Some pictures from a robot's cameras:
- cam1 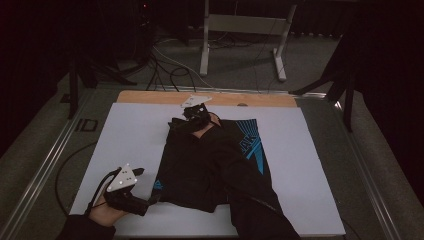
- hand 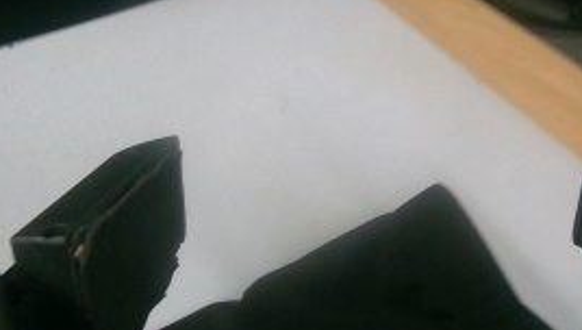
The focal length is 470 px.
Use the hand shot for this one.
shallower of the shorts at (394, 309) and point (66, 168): The shorts at (394, 309).
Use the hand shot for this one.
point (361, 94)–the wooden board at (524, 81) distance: 12.5cm.
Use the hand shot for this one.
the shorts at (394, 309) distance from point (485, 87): 17.2cm.
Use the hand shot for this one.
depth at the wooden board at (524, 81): 31.9cm.
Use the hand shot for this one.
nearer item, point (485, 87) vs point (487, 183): Point (487, 183).
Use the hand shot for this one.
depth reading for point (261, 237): 23.5cm.
